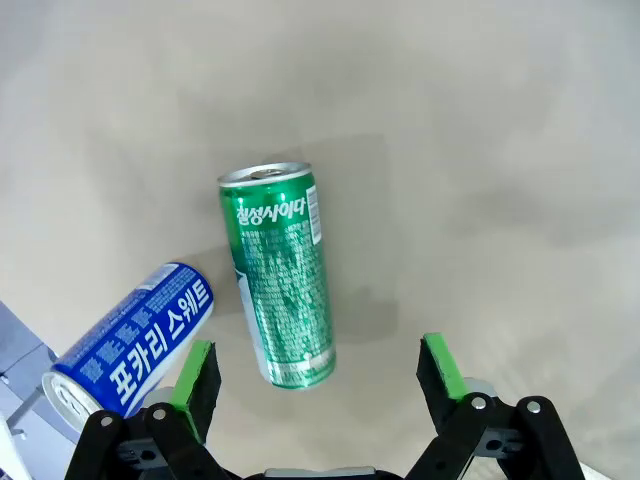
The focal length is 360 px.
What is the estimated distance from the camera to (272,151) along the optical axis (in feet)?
0.69

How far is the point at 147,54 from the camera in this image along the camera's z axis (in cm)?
19.8

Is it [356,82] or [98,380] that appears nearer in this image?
[98,380]

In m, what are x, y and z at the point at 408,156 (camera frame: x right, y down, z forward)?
(0.050, -0.050, 0.196)

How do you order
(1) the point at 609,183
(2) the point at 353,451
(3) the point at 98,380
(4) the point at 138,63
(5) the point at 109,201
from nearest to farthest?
(3) the point at 98,380 < (1) the point at 609,183 < (4) the point at 138,63 < (5) the point at 109,201 < (2) the point at 353,451

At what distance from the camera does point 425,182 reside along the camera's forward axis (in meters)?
0.20

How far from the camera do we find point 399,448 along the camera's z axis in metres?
0.29

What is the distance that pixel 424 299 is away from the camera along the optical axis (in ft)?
0.74

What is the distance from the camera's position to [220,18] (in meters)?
0.18

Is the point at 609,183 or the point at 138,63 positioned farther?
the point at 138,63

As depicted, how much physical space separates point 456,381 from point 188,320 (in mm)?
175

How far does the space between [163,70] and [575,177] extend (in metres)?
0.27

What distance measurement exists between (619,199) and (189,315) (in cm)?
29.3

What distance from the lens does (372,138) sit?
0.643ft

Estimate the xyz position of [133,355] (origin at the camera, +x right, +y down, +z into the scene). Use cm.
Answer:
(-9.9, 5.9, 17.0)

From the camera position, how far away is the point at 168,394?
101mm

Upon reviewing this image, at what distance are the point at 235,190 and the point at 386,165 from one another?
8.5 centimetres

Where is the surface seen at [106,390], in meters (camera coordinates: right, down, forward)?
(-0.103, 0.070, 0.145)

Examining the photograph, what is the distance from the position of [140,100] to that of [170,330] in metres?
0.15

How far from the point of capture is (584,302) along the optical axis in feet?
0.67

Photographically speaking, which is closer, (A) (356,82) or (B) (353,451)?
(A) (356,82)

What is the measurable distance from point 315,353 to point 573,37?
248mm

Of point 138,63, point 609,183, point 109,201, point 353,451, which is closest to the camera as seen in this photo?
point 609,183
